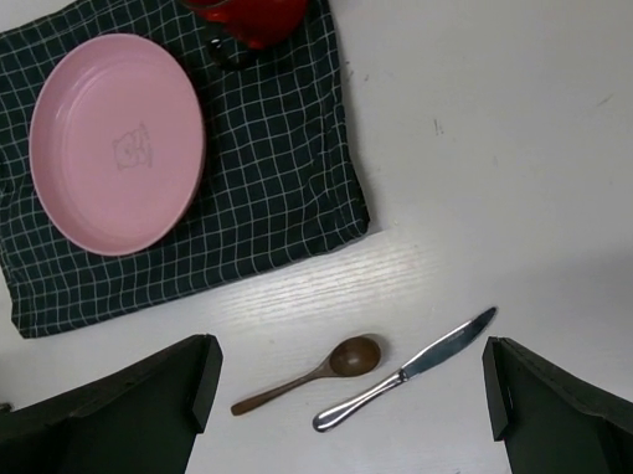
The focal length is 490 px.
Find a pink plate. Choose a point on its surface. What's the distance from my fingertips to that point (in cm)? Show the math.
Where the fingertips would meet: pixel (349, 347), depth ≈ 14.9 cm
Pink plate: pixel (116, 133), depth ≈ 46.5 cm
Ahead = object depth − fingertip depth = 46.5 − 14.9 = 31.6 cm
Right of the fingertips ≈ -23.7 cm
Down from the fingertips ≈ -16.4 cm
Straight-line distance = √(ahead² + right² + down²) = √(31.6² + (-23.7)² + (-16.4)²) = 42.8 cm
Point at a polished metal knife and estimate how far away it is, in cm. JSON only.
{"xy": [458, 340], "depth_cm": 38.9}
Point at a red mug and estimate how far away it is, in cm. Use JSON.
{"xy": [260, 17], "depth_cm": 36.3}
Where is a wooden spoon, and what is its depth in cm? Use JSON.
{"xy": [355, 356], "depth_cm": 39.8}
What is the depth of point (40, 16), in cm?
48.5
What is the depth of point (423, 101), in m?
0.384
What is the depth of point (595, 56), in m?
0.346
